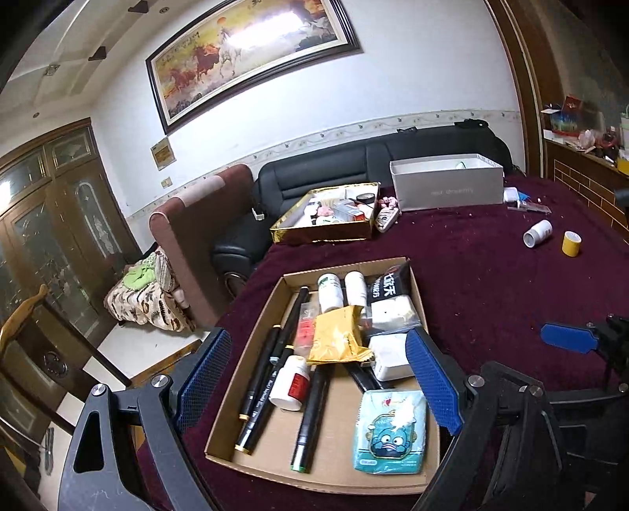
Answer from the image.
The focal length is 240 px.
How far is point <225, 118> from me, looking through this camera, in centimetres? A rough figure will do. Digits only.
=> 161
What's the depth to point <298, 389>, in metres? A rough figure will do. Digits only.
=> 0.21
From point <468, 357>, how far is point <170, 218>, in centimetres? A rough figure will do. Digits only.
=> 131
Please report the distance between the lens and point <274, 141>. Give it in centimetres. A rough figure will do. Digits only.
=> 167
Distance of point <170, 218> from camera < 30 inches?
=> no
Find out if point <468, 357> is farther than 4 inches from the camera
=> yes
